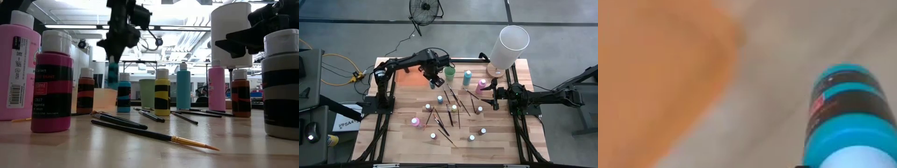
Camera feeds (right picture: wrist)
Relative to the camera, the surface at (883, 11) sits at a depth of 0.220 m.
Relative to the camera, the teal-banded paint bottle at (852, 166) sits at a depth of 0.086 m.
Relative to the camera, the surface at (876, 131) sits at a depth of 0.097 m.
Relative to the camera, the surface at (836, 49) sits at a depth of 0.233 m.
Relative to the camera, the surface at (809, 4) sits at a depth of 0.227 m.
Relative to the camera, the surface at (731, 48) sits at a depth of 0.245 m.
